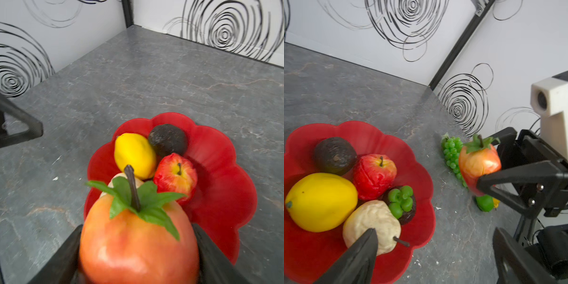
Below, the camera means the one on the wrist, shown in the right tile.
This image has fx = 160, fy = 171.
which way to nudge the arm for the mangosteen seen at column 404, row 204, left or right left
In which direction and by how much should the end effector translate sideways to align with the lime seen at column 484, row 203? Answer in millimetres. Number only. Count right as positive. +141
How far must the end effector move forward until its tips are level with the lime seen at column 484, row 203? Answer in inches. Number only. 10.6
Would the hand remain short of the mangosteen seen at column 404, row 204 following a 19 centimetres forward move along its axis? Nope
